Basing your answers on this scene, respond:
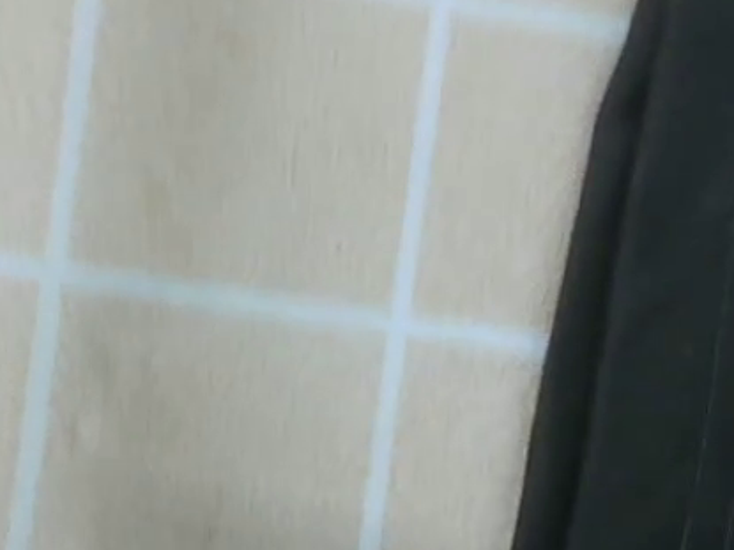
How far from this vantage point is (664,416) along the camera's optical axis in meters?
0.20

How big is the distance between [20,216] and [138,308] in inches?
0.67

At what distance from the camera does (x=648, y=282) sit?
0.639 feet

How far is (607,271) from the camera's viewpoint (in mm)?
195

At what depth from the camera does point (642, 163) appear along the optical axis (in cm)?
19.4

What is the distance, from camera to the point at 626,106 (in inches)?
7.68

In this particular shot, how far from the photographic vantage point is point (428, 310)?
0.19 m

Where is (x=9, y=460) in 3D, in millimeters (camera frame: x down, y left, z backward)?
(21, 41, -180)

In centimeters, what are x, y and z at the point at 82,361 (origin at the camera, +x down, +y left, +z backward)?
(1.0, 3.3, -18.2)

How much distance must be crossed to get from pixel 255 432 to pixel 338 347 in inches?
0.56

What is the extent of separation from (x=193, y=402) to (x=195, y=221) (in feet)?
0.07

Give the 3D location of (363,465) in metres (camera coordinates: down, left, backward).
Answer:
(0.023, 0.000, -0.192)

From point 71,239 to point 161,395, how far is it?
0.069 feet

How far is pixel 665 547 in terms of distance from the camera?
196 mm

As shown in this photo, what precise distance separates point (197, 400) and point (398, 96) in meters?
0.04

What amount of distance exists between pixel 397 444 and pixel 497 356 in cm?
1.6

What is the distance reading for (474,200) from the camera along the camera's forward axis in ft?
0.64

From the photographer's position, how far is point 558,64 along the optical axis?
19.5 cm
